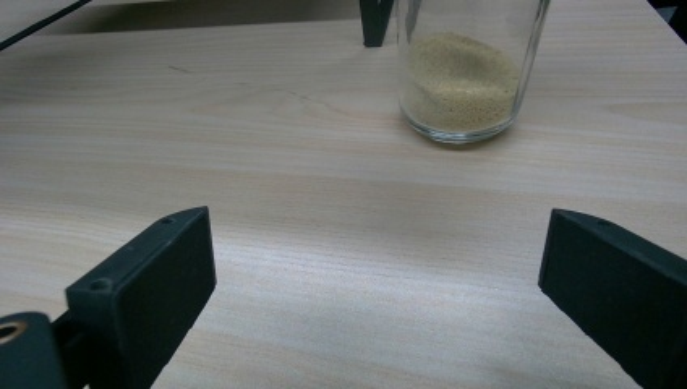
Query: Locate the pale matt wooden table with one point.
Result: (268, 162)
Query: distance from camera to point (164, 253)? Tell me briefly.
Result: Looking through the camera, point (164, 253) is about 6.9 centimetres away.
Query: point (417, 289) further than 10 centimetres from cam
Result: Yes
